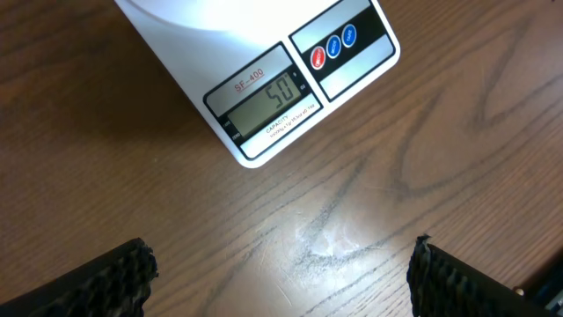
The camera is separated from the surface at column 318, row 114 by 21.0 cm.
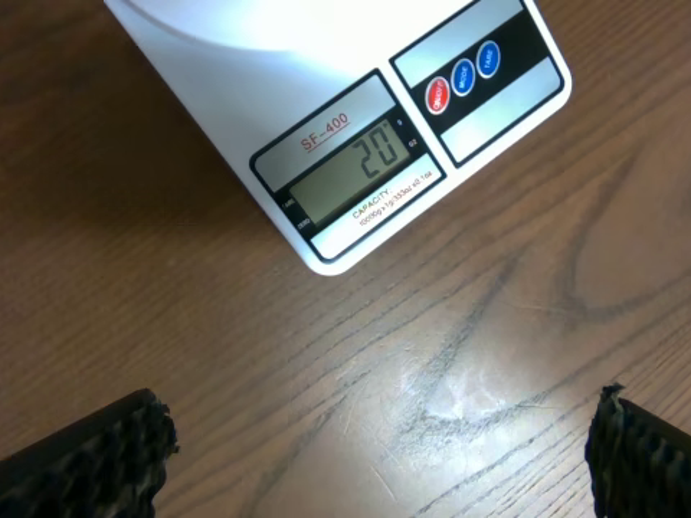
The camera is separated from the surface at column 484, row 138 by 20.7 cm.
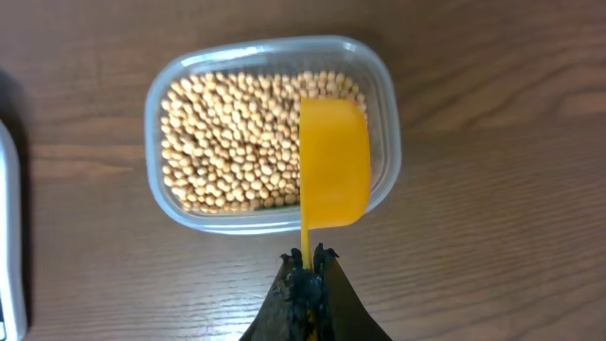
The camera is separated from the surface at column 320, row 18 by 27.3 cm.
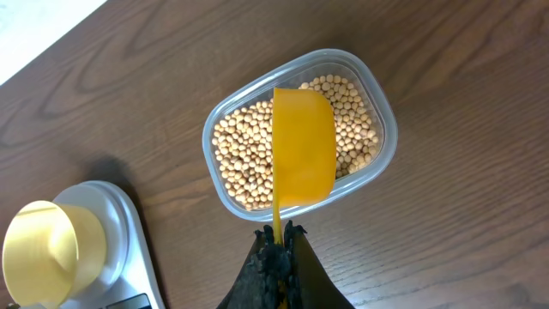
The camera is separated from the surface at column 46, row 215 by 32.8 cm.
